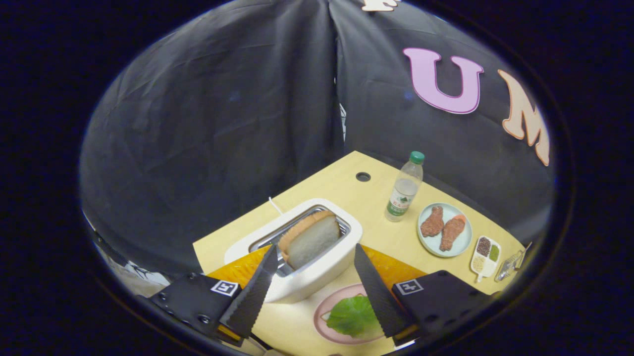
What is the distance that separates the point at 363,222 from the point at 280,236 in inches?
10.61

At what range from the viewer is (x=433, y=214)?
396 millimetres

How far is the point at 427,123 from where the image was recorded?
1.596 ft

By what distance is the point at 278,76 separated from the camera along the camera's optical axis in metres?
0.47

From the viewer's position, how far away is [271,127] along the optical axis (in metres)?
0.59

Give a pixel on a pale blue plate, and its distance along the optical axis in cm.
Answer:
(430, 243), 33.9 cm

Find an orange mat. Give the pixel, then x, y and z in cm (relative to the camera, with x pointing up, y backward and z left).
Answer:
(237, 269), at (-6.9, -8.7, 5.8)

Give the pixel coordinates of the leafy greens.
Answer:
(352,316)

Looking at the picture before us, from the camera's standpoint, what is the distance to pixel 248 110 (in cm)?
48.9

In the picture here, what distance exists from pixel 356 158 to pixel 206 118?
0.63 metres

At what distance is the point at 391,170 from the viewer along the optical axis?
622 millimetres

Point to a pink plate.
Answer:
(324,316)

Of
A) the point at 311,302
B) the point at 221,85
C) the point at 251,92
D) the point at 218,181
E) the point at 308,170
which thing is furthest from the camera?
the point at 308,170

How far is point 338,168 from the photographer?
639 mm

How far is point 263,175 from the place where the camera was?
668 mm

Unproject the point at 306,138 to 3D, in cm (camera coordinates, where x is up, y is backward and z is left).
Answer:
(24.5, -72.2, 6.9)

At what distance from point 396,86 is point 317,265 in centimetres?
70.4

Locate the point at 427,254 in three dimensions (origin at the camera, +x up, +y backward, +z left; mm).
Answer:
(-213, -320, -280)

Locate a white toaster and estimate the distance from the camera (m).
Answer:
(317, 269), 0.181 m

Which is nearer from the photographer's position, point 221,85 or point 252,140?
point 221,85

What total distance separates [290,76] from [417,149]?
627 mm

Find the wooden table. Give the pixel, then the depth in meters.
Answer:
(342, 185), 0.557 meters

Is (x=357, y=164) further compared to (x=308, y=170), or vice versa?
(x=308, y=170)
